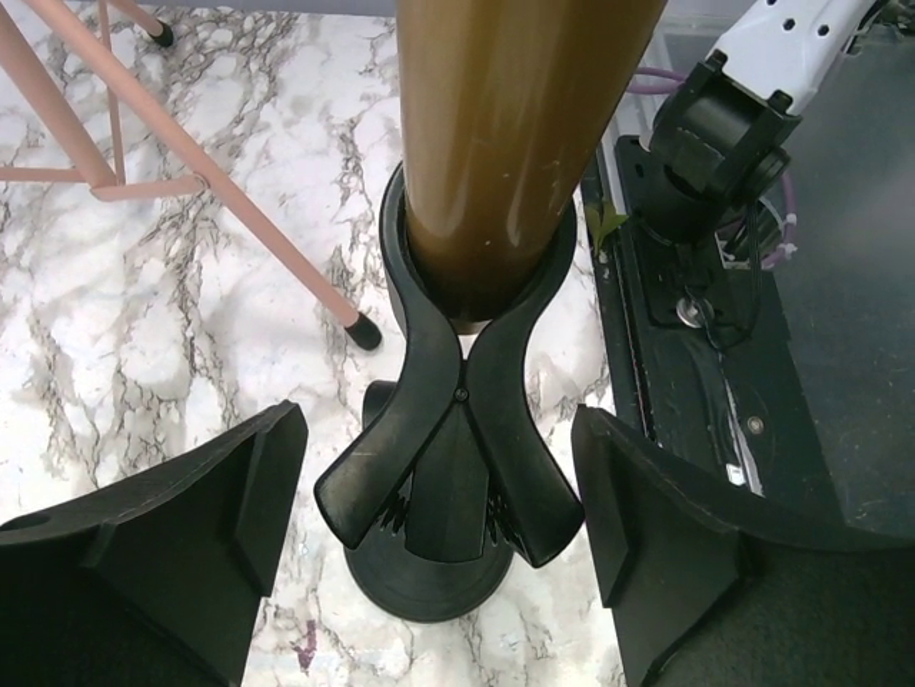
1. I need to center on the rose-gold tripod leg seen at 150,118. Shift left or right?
left
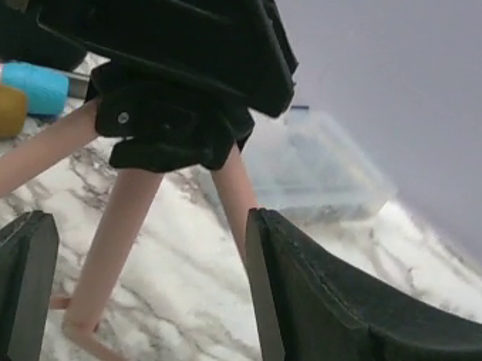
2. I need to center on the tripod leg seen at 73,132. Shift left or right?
left
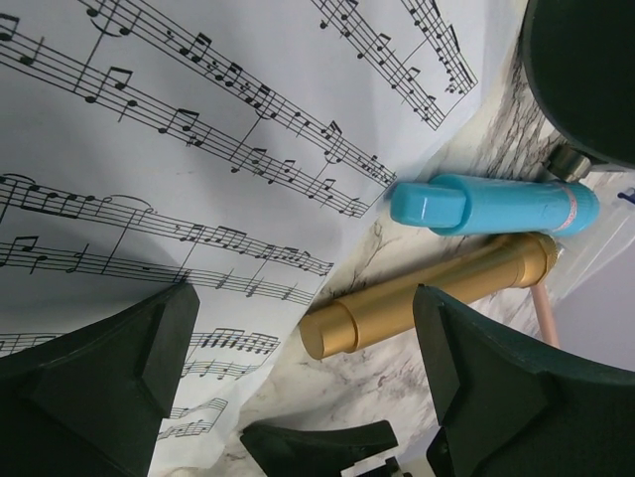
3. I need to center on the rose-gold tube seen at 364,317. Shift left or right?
right
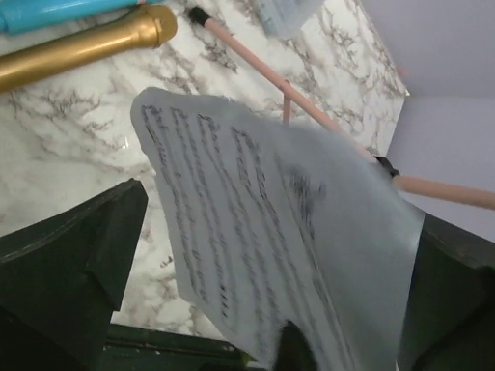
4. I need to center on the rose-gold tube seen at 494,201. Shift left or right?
right
